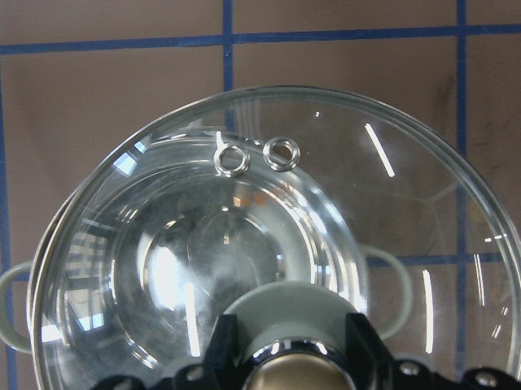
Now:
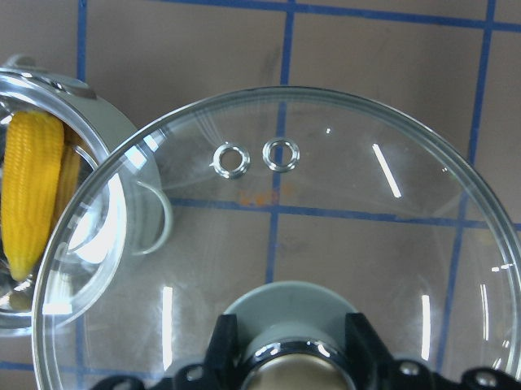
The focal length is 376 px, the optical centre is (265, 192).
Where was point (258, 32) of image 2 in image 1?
[428, 61]
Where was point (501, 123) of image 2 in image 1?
out of view
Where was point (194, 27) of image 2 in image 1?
[356, 63]
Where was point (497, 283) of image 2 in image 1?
out of view
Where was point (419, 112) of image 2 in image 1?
out of view
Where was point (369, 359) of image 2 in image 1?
on the gripper
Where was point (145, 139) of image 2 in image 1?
moved
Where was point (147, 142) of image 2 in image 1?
moved
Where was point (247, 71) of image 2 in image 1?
[419, 104]
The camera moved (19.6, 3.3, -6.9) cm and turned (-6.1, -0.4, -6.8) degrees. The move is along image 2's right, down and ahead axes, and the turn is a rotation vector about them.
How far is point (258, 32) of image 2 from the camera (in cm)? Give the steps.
In image 1: (428, 61)
Lens distortion: small
Without the rotation = (428, 61) rotated by (6.1, 0.4, 6.8) degrees = (455, 36)
Parallax in x = 455 - 258 = 197 px
Pixels from centre = 455 - 265 = 190 px
Depth = (focal length * move right - pixels from centre * move ahead) / parallax = (376 * 19.6 - 190 * (-6.9)) / 197 = (7369.6 - (-1311)) / 197 = 8680.6 / 197 = 44.1 cm
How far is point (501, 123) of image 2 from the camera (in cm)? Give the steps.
In image 1: out of view, so can't triangulate
Estimated depth ~ 45.6 cm
